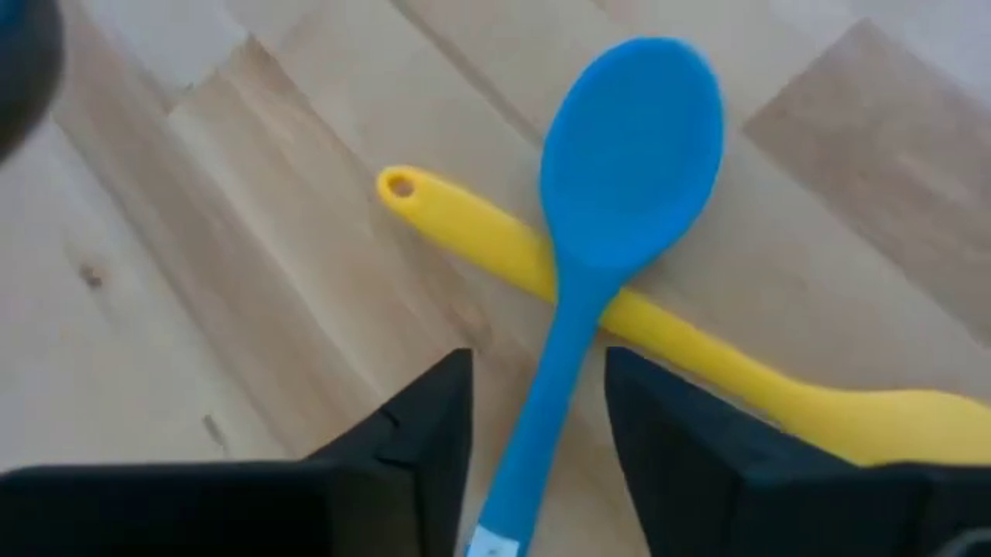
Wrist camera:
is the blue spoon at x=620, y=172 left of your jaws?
No.
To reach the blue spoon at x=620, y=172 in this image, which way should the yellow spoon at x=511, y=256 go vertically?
Up.
